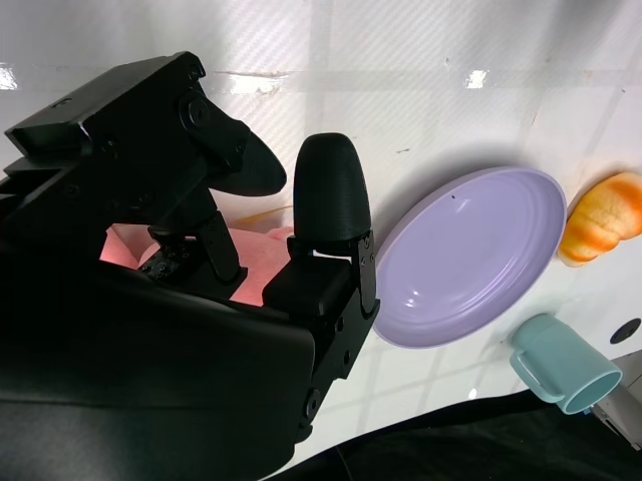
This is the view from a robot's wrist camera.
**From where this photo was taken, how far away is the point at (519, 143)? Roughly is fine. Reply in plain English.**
The camera is separated from the point at (519, 143) by 0.32 m.

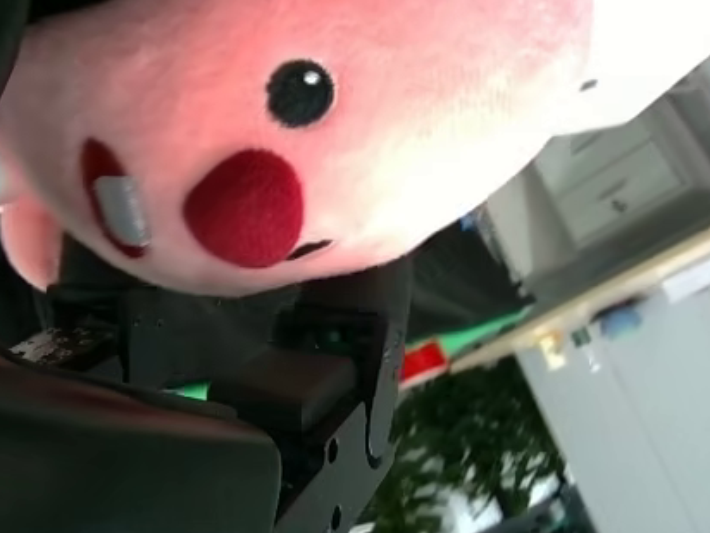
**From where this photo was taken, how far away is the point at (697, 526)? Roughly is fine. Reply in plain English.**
The camera is separated from the point at (697, 526) by 2.29 m.

